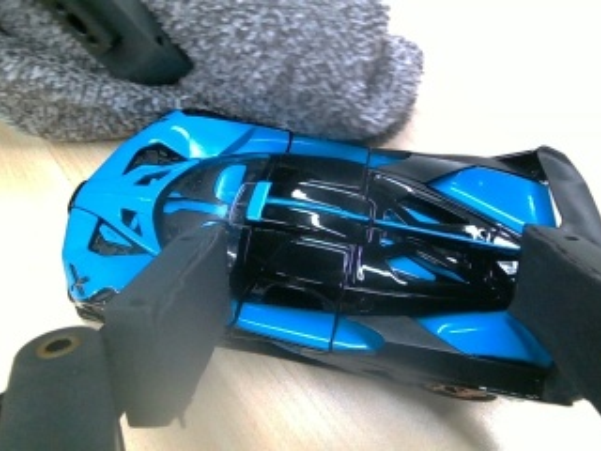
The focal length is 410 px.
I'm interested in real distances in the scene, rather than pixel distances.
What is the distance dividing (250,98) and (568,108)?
0.431 ft

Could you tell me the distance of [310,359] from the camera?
0.371ft

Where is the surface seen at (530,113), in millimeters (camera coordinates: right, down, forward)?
(94, -46, 158)

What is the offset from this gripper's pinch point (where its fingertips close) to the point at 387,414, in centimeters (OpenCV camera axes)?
(0.6, 4.6, 0.0)

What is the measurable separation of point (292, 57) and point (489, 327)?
3.47 inches

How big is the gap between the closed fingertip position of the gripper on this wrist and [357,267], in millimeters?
25

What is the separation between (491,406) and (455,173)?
0.067 meters

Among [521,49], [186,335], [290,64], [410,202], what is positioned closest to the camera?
[186,335]

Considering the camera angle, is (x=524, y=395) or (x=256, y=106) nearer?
(x=524, y=395)

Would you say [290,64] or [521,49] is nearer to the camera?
[290,64]

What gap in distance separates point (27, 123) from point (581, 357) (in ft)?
0.577

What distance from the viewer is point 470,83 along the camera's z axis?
0.167m

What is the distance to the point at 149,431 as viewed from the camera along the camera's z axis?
103 millimetres

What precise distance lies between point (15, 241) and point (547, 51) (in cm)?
22.4

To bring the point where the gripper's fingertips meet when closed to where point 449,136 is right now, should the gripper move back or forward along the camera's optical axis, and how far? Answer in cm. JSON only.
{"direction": "forward", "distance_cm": 4.4}

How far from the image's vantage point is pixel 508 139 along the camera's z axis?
0.501 feet

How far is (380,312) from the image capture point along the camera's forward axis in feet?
0.278

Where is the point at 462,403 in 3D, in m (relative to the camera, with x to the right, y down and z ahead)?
(0.046, 0.050, 0.111)

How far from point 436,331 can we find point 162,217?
68mm

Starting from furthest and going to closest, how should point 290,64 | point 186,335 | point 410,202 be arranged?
point 290,64, point 410,202, point 186,335

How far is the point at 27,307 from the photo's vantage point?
132 millimetres

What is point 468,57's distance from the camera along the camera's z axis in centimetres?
17.4

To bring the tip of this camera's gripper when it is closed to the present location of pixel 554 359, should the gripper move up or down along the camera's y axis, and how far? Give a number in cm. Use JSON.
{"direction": "down", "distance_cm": 1.9}

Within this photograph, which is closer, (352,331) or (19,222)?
(352,331)

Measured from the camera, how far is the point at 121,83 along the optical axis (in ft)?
0.443

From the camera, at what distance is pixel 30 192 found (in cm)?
15.1

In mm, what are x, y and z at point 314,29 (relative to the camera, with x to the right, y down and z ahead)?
(4, -55, 114)
